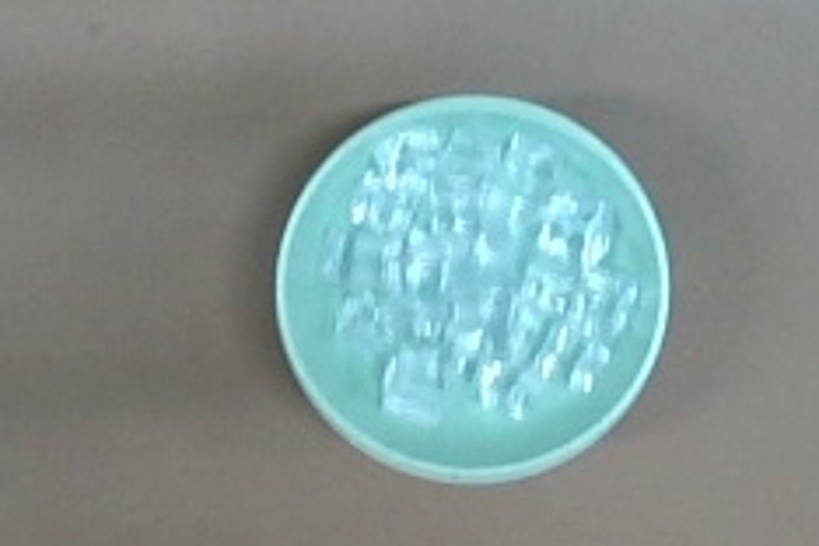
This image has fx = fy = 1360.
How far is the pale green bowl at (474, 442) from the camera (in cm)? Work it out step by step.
Physical size ≈ 13.5 cm
Edge pixels: (278, 288), (666, 288)
Apparent size = 666 − 278 = 388 px
Depth = focal length × physical size ÷ apparent size = 1360 × 13.5 ÷ 388 = 47.3 cm
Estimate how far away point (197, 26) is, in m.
0.503
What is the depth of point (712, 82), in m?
0.501
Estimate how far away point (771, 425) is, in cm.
52.5
